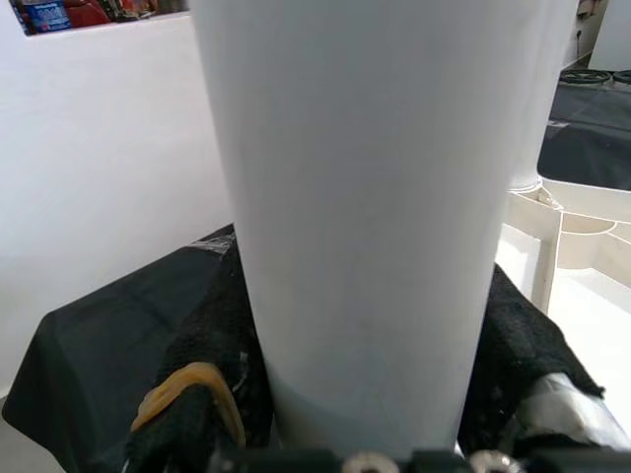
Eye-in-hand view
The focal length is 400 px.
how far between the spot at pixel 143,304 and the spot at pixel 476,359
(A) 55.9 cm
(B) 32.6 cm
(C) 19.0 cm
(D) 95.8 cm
B
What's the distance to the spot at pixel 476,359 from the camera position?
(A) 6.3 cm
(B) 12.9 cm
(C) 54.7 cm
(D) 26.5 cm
A
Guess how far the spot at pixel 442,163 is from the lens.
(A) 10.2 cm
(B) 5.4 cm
B
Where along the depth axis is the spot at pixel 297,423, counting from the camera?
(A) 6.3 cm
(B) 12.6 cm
A
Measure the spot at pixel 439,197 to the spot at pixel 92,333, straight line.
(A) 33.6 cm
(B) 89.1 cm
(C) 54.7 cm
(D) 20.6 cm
A
